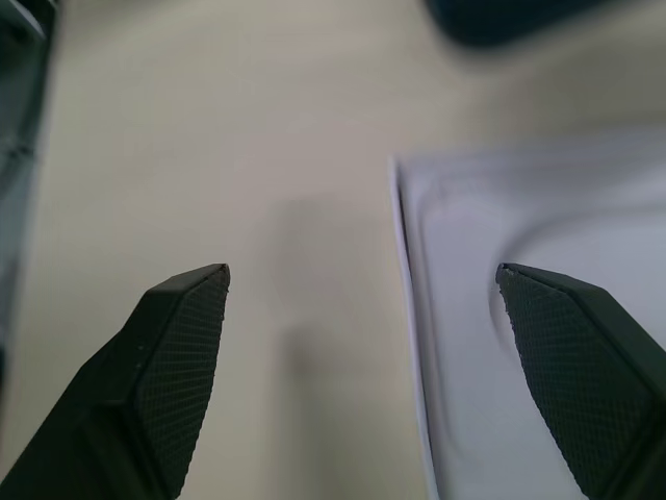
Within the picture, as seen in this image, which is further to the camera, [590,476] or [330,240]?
[330,240]

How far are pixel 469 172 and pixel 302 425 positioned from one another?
90 mm

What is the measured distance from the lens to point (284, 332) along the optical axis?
120mm

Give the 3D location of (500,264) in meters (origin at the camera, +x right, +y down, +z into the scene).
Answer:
(0.045, 0.004, 0.107)

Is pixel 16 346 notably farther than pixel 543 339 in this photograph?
Yes

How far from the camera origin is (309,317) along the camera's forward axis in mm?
121

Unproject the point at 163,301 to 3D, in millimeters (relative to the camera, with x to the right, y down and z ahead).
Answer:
(-28, 9, 71)

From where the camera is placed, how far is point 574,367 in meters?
0.070

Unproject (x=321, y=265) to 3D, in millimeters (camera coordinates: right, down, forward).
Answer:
(-2, 5, 125)

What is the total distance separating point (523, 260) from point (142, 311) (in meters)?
0.099

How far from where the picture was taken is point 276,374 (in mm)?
117

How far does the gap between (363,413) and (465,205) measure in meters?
0.067

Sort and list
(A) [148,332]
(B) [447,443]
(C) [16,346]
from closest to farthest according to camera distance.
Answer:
(A) [148,332], (B) [447,443], (C) [16,346]

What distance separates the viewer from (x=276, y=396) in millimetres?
114

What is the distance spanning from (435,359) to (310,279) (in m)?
0.042

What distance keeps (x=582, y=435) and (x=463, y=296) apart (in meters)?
0.048

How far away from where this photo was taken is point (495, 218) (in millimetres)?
121

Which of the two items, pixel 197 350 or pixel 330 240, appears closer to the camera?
pixel 197 350

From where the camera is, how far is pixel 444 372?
107mm

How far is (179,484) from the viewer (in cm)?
6.9

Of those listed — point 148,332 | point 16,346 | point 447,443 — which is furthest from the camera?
point 16,346

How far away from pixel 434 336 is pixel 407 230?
0.032m

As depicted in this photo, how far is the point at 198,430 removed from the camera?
0.077 meters
